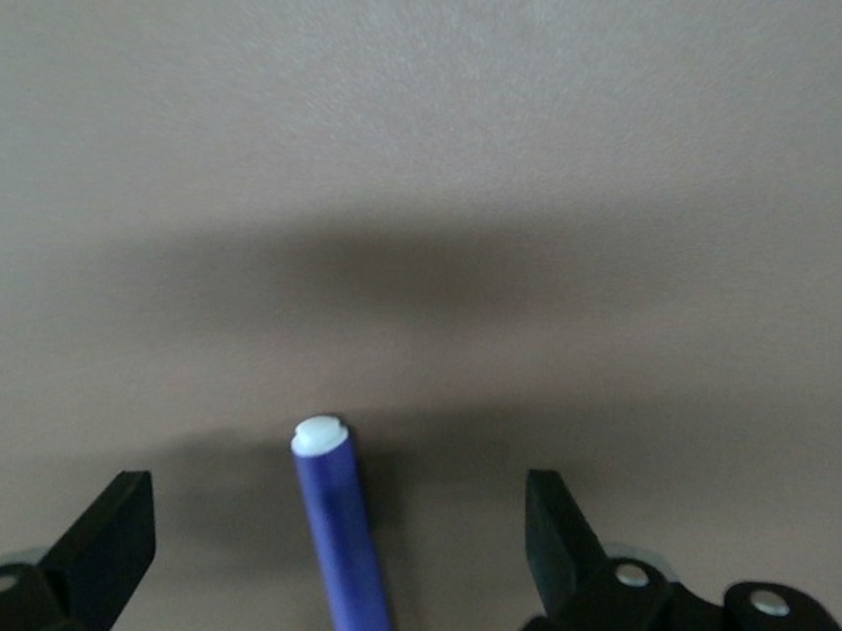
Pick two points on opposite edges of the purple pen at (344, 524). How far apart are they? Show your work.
True size ≈ 1.6 cm
Edges: (310, 532), (367, 520)
Size in the image = √((367 − 310)² + (532 − 520)²) = 58 px
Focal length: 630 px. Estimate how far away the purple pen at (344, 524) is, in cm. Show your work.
Distance = focal length × true size ÷ size in the image = 630 × 1.6 ÷ 58 = 17.4 cm
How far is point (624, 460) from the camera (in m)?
0.168
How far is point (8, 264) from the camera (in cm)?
17.0
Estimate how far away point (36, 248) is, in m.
0.169
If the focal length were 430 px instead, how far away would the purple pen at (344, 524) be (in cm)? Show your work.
Distance = focal length × true size ÷ size in the image = 430 × 1.6 ÷ 58 = 11.9 cm
